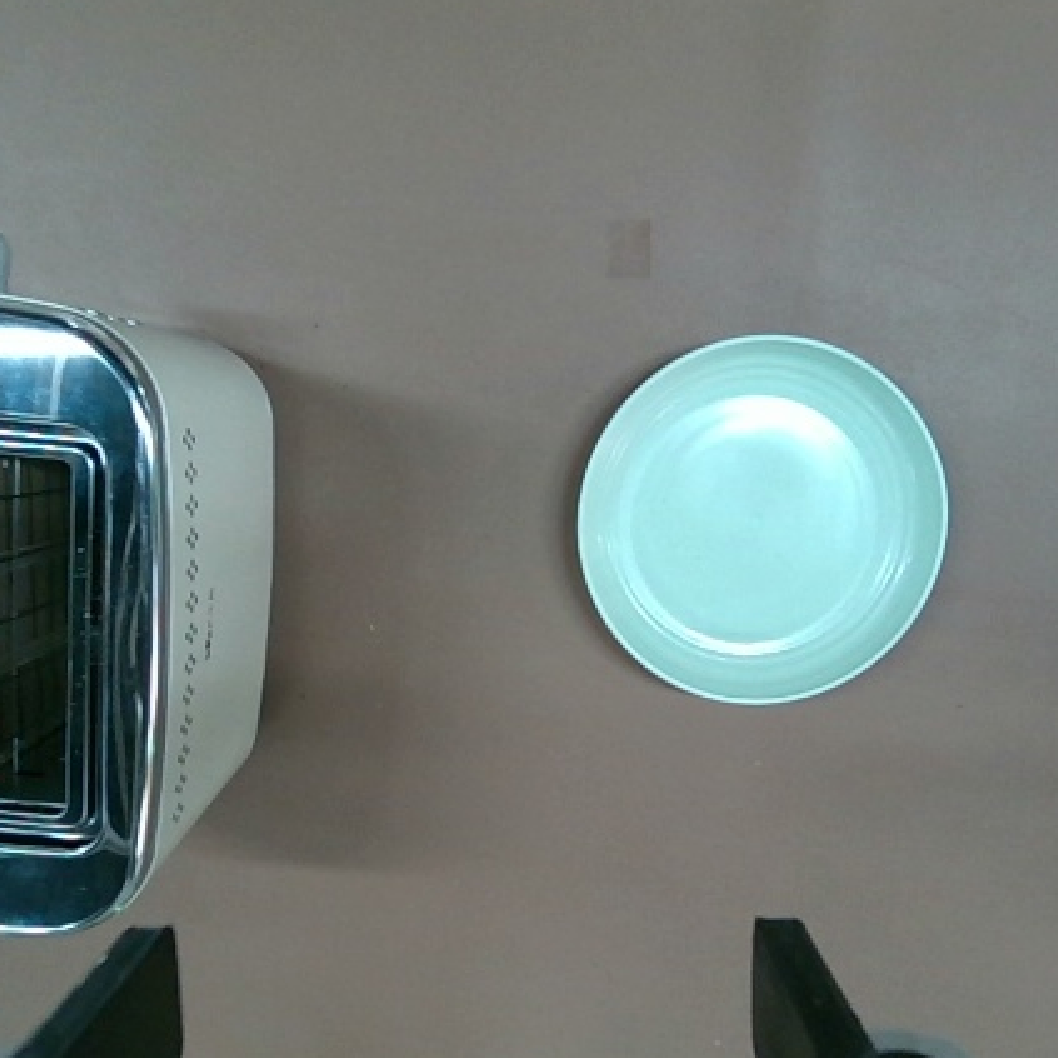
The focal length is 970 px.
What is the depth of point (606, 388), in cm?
52.8
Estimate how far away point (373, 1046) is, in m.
0.592
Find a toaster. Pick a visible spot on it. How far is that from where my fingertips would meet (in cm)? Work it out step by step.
Where the fingertips would meet: pixel (472, 945), depth ≈ 16.4 cm
Toaster: pixel (83, 453), depth ≈ 35.0 cm
Ahead = object depth − fingertip depth = 35.0 − 16.4 = 18.6 cm
Right of the fingertips ≈ -15.3 cm
Down from the fingertips ≈ -10.8 cm
Straight-line distance = √(ahead² + right² + down²) = √(18.6² + (-15.3)² + (-10.8)²) = 26.4 cm
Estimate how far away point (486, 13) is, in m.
0.495
